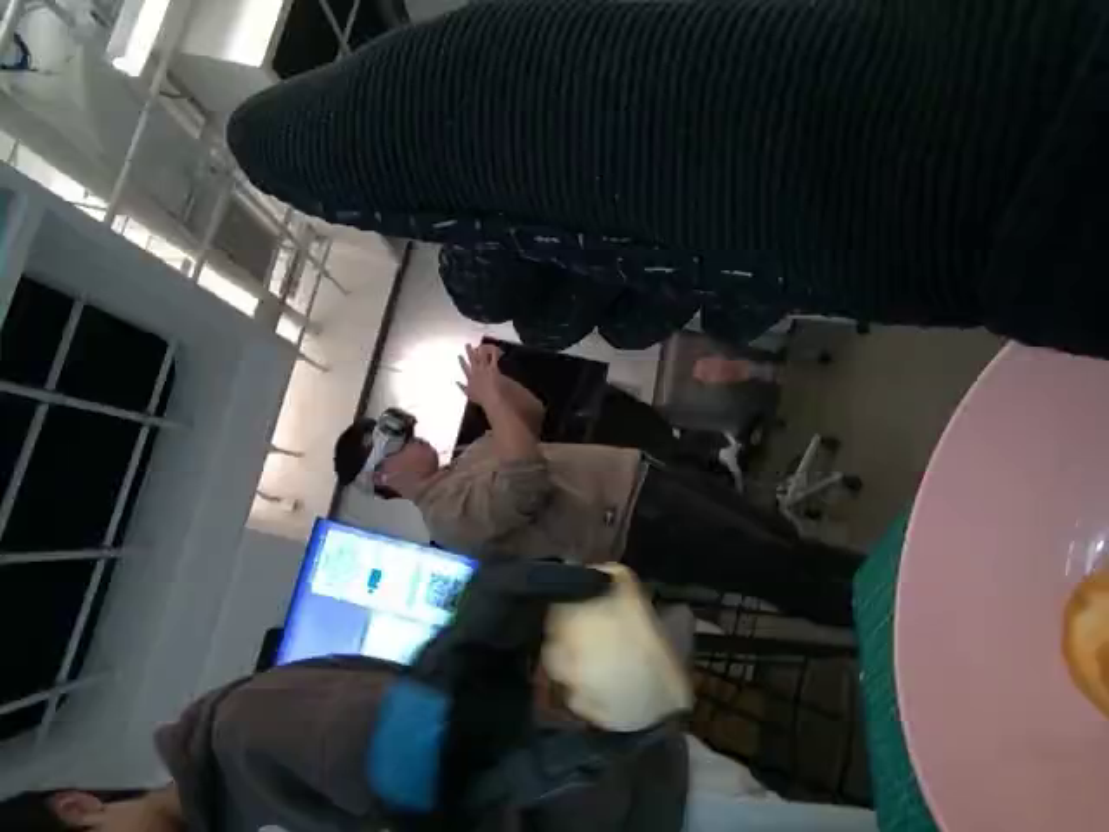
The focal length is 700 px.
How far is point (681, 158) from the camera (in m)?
0.07
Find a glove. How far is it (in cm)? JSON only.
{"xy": [728, 155], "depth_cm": 6.9}
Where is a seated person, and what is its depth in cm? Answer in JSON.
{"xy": [518, 494], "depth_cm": 126.4}
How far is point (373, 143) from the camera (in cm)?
8.0
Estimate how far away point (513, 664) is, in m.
0.28
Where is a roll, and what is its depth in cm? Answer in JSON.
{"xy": [600, 669], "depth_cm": 26.4}
